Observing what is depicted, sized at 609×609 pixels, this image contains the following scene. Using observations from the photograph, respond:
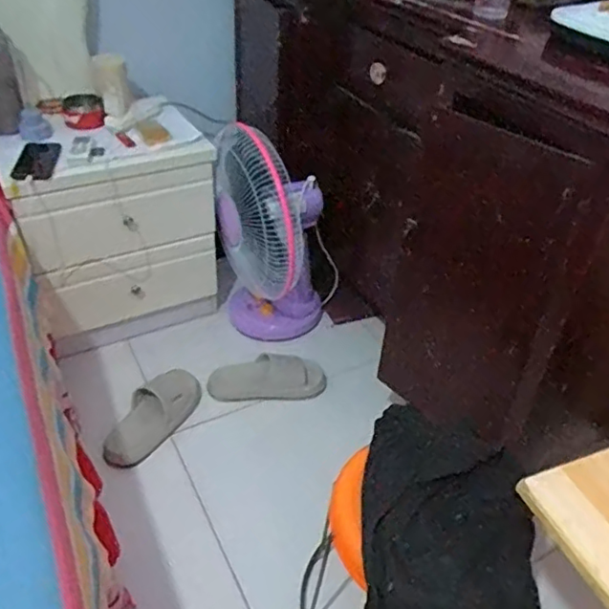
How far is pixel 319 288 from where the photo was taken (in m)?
1.61

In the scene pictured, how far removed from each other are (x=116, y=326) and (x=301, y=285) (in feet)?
1.60

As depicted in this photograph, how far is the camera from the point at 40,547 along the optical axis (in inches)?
33.10

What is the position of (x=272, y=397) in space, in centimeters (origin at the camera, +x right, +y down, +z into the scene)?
(-7.4, 21.7, 141.9)

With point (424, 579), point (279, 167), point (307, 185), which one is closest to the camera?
point (424, 579)

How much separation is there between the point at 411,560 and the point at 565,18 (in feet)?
2.74

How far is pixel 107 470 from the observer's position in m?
1.23

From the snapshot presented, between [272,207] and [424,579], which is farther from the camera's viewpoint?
[272,207]

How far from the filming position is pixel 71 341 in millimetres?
1491

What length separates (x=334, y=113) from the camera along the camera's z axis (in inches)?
56.67

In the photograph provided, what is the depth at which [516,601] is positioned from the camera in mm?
760

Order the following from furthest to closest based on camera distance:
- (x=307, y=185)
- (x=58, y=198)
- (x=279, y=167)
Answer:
1. (x=307, y=185)
2. (x=279, y=167)
3. (x=58, y=198)

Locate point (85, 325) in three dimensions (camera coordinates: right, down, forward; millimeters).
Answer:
(-538, 52, 1490)

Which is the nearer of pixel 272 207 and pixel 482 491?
pixel 482 491

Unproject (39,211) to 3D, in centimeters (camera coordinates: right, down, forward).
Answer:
(-51.2, -17.9, 117.0)

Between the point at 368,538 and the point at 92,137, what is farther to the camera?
the point at 92,137

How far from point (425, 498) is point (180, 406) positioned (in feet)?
2.23

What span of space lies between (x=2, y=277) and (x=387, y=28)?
876 mm

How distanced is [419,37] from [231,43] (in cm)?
58.6

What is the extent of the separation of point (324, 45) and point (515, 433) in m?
0.92

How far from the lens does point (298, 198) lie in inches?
57.57

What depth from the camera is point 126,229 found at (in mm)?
1375

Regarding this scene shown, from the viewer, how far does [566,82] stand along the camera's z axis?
0.94m
